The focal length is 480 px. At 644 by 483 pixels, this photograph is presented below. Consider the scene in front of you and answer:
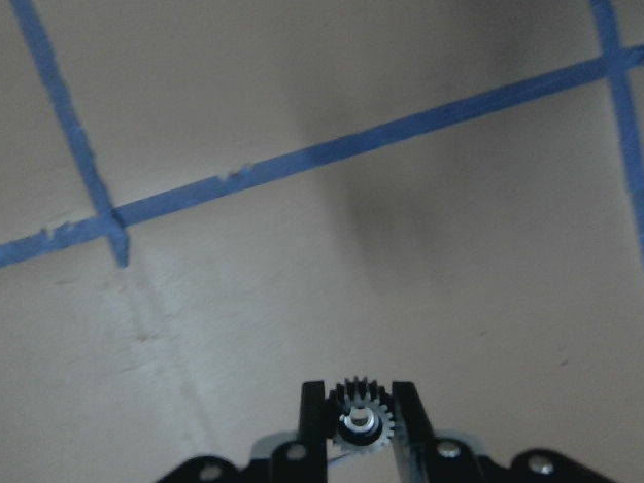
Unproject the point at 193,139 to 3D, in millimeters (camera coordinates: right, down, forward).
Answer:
(-59, -47, 220)

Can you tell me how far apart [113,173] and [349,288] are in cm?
12.4

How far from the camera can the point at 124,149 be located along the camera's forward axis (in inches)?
8.63

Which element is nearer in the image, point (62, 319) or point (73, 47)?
point (73, 47)

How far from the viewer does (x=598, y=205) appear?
23.6 centimetres

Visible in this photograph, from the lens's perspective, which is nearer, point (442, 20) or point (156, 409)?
point (442, 20)

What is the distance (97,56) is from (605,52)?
232 mm

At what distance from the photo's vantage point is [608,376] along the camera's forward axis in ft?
0.833

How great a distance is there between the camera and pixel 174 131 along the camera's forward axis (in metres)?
0.219

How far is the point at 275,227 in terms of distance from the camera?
0.230 meters

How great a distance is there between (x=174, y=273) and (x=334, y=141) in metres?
0.099

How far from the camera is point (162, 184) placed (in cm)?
22.3

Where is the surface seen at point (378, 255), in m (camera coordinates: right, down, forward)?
(0.028, 0.007, 0.235)

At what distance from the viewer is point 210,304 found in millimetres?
235

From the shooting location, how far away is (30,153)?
0.218 metres

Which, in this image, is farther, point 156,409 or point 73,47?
point 156,409

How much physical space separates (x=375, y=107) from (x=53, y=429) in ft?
0.744

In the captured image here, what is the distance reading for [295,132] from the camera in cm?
22.2

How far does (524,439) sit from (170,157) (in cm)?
23.4

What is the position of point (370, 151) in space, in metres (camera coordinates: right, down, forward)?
(0.023, -0.042, 0.225)

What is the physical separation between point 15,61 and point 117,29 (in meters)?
0.047
